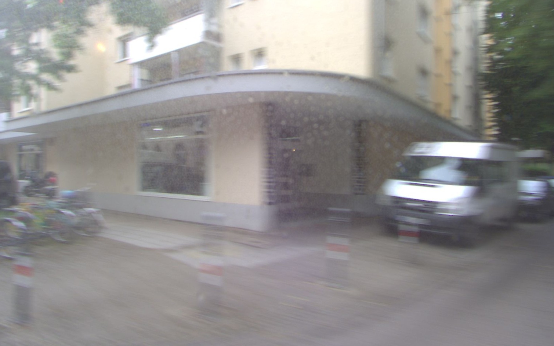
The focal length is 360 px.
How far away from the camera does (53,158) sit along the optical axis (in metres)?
18.1

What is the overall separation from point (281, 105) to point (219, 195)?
2.72 m

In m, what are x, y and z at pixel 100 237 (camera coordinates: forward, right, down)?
(7.69, -3.87, 1.36)

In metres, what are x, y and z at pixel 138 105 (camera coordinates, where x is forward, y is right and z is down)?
(8.88, -3.49, -1.63)

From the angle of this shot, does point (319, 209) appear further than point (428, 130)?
No

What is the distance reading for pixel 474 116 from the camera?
28.5 metres

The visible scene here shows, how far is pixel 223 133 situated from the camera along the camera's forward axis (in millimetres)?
9221

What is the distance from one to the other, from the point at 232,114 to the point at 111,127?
19.1ft

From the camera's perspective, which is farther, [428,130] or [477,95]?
[477,95]

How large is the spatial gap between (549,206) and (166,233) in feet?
42.0

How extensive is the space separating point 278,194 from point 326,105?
13.2 feet

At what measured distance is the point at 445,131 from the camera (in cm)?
1465

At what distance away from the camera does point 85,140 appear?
13.5 meters

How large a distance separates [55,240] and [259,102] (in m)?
5.17

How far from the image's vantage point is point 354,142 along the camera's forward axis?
11.9 metres

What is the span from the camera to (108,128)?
1249 cm

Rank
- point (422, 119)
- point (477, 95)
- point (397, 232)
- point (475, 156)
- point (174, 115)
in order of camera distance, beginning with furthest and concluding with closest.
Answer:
point (477, 95) > point (422, 119) > point (174, 115) > point (397, 232) > point (475, 156)

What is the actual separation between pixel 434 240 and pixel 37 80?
36.1 ft

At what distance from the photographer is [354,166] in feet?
38.8

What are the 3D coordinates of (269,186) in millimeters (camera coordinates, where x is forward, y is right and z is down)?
(8597, -180, 318)

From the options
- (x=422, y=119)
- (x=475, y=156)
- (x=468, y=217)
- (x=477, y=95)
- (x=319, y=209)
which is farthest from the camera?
(x=477, y=95)

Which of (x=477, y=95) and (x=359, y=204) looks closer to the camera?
(x=359, y=204)

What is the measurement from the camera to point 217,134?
9340 millimetres
